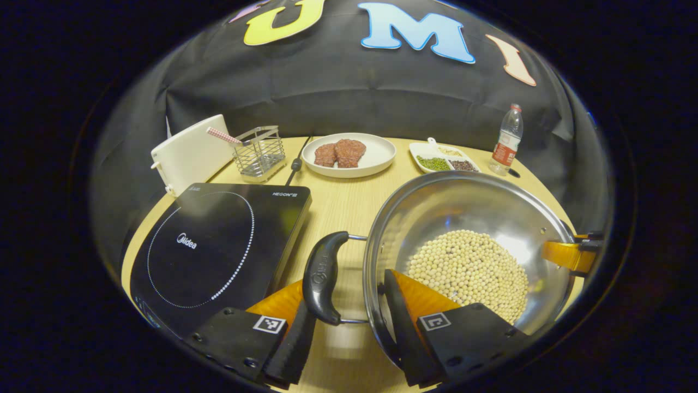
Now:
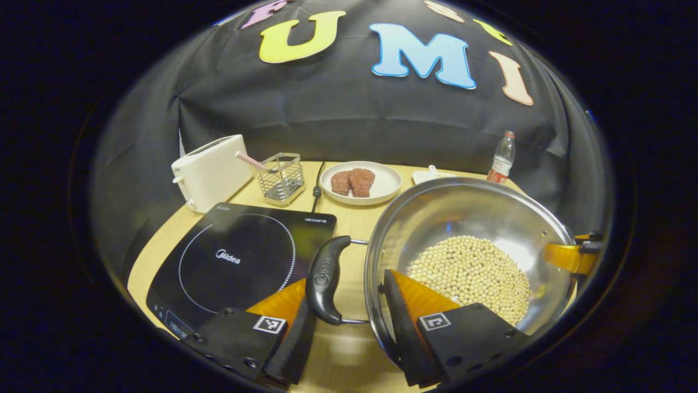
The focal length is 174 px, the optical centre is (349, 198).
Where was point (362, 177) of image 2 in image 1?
[350, 148]
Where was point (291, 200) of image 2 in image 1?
[269, 175]
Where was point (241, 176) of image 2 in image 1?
[222, 157]
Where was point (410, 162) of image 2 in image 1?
[407, 135]
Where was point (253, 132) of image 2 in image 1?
[236, 112]
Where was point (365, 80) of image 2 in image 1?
[354, 53]
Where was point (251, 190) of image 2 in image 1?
[230, 170]
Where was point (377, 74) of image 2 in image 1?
[367, 47]
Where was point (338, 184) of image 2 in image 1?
[322, 156]
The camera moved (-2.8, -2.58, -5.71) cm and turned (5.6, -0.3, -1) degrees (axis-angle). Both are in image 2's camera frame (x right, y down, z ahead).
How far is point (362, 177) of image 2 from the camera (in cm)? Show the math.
In image 1: (350, 148)
Lens distortion: too large to triangulate
Depth by eye ≈ 46.7 cm
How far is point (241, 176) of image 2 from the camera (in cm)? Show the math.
In image 1: (222, 157)
Lens distortion: too large to triangulate
Depth by eye ≈ 47.1 cm
